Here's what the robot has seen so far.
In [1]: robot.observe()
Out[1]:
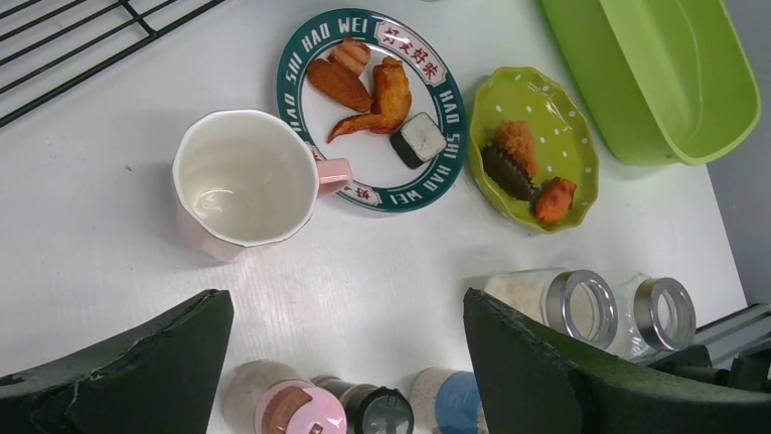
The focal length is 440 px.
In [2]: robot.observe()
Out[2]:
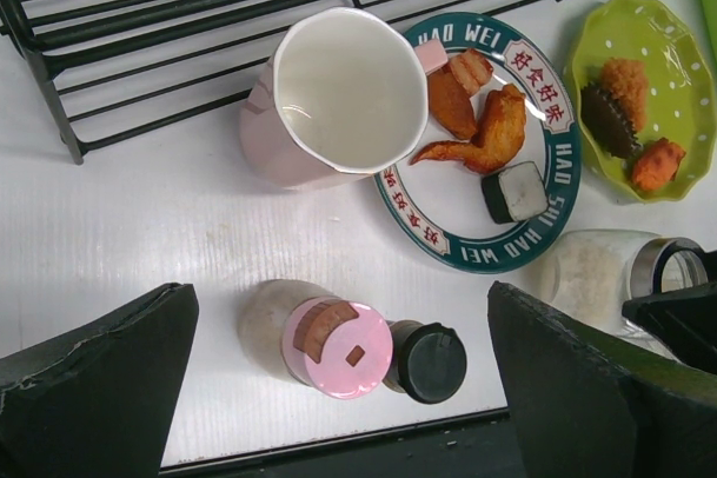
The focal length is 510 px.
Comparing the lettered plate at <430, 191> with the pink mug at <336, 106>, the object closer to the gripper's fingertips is the pink mug.
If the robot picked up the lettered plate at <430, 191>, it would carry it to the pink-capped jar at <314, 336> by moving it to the left in the frame.
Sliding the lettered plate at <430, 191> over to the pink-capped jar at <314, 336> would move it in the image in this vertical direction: down.
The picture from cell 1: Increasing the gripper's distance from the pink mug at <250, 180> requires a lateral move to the right.
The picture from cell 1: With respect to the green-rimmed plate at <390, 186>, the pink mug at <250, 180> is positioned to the left in the frame.
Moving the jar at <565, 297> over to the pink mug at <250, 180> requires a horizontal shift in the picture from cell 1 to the left.
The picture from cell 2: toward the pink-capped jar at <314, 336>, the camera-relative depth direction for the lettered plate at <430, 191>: closer
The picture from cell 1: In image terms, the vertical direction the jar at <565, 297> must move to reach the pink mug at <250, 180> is up.
